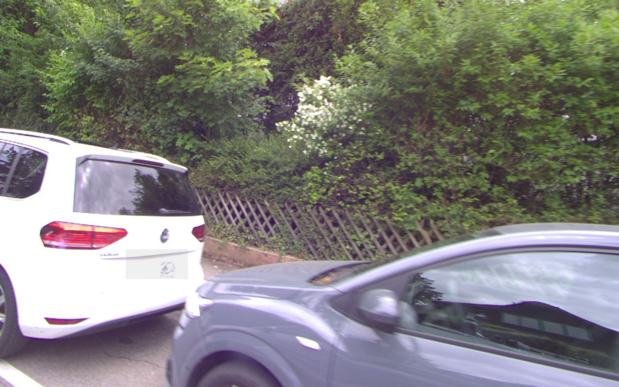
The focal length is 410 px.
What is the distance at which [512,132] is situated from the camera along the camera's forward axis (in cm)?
483

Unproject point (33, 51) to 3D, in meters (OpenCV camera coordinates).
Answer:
(-7.38, -3.66, 10.44)

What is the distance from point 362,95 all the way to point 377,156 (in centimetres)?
132

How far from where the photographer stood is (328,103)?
21.4ft

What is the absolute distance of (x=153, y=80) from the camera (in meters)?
7.10

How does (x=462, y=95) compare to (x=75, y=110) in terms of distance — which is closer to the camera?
(x=462, y=95)

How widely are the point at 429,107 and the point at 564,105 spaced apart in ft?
4.93

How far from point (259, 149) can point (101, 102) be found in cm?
400

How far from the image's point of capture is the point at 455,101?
5.07m

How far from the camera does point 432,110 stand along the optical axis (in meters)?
5.16

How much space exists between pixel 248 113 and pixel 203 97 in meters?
0.79

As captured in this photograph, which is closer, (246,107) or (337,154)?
(337,154)

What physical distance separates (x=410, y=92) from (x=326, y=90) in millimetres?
1082

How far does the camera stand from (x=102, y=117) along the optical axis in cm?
836

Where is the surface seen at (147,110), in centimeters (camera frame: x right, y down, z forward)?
(-315, -155, 777)

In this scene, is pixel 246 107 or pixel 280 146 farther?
pixel 280 146

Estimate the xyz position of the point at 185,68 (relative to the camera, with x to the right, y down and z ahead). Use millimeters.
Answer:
(-1958, -1896, 6307)

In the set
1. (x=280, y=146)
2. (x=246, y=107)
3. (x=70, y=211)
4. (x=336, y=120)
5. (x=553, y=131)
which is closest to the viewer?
(x=70, y=211)

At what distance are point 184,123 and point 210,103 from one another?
918 millimetres

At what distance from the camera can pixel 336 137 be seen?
5.86 m

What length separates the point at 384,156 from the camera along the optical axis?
18.4 feet

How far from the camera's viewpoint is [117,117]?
779 centimetres

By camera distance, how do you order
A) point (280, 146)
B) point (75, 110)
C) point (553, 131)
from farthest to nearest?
point (75, 110) > point (280, 146) > point (553, 131)
